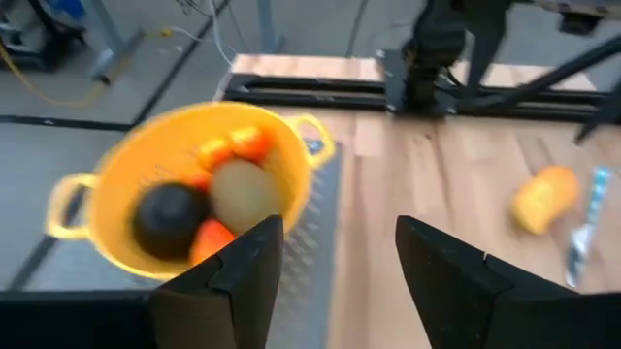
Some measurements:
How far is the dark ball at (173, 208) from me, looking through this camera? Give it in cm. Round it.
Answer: 21 cm.
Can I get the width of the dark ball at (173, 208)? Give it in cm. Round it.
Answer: 4 cm.
